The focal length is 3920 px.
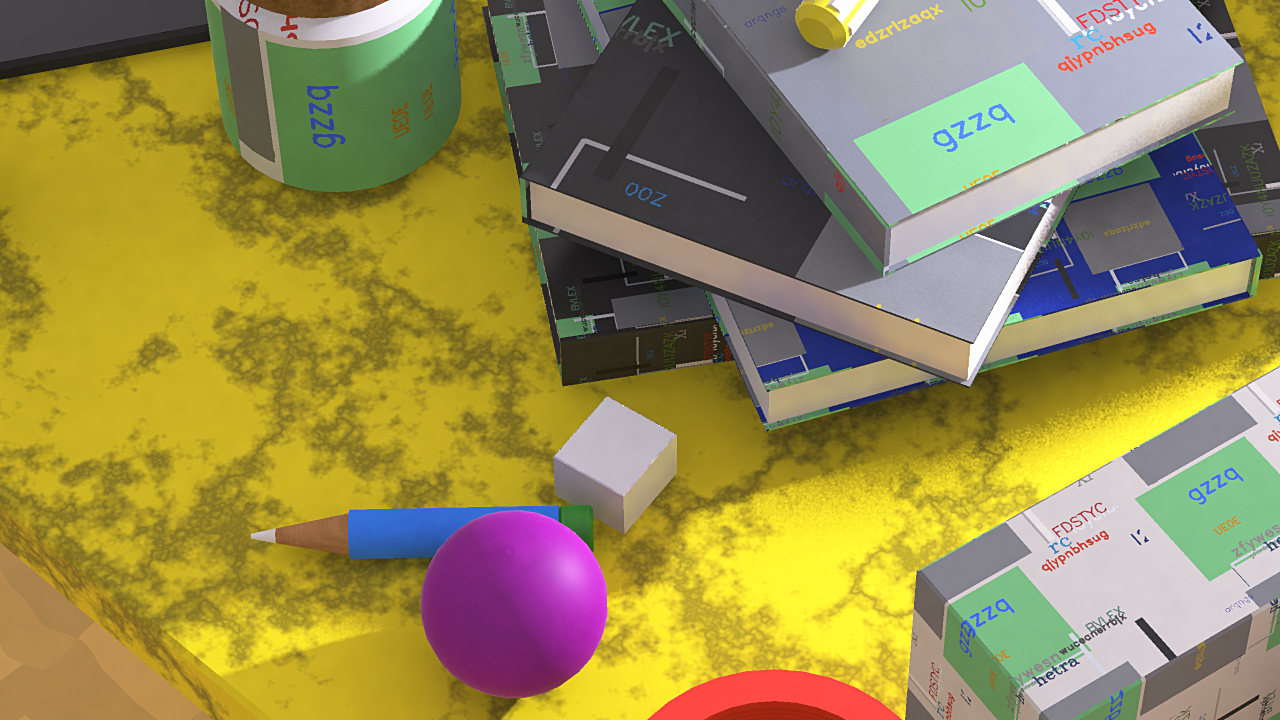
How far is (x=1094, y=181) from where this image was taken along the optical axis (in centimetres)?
126.4

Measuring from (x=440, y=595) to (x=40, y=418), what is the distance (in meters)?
0.17

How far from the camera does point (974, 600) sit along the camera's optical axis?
965 millimetres

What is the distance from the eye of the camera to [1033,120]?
1.22 meters

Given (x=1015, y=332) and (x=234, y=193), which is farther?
(x=234, y=193)

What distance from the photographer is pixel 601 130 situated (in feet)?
4.10

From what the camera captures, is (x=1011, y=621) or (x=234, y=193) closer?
(x=1011, y=621)

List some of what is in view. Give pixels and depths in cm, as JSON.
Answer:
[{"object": "ball", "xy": [514, 604], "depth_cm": 116.0}]

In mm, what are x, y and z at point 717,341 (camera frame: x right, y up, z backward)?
(25, 6, -1270)

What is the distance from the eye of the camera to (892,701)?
1199 millimetres

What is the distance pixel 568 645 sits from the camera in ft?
3.83

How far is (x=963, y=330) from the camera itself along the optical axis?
119.8 cm

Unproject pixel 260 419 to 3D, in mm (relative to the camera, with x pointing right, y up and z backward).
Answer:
(-123, -19, -1268)

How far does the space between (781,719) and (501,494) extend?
0.422 ft

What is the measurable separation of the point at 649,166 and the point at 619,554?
0.404ft

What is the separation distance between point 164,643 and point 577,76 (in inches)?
9.71

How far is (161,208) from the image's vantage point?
132.2cm

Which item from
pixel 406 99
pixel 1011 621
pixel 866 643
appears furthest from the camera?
pixel 406 99
